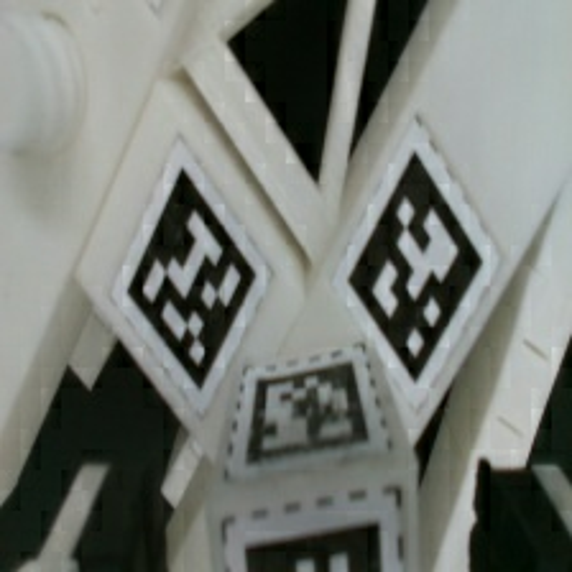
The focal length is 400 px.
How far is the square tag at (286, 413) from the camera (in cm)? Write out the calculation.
True size ≈ 2.4 cm
Opposite edges: (235, 423), (376, 397)
Apparent size = √((376 − 235)² + (423 − 397)²) = 143 px
Distance = focal length × true size ÷ apparent size = 400 × 2.4 ÷ 143 = 6.7 cm
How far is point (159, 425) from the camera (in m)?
0.190
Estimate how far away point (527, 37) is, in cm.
7.7
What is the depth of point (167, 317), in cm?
8.6
